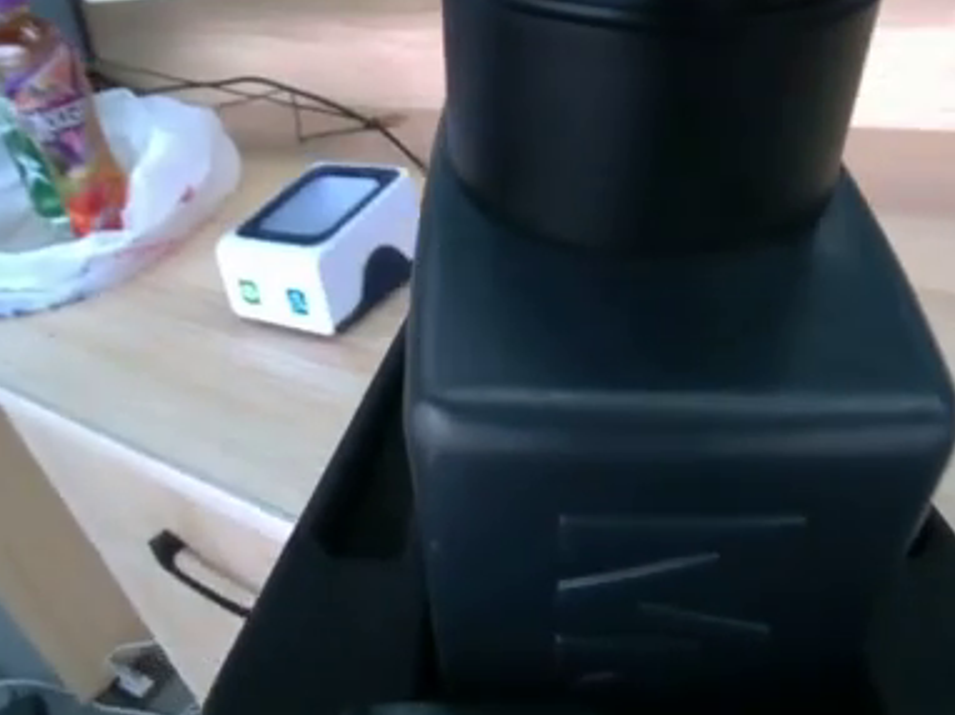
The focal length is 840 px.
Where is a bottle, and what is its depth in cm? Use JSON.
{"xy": [36, 68], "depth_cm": 62.3}
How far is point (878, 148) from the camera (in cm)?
58.6
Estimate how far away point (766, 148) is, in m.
0.06
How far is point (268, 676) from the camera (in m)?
0.07
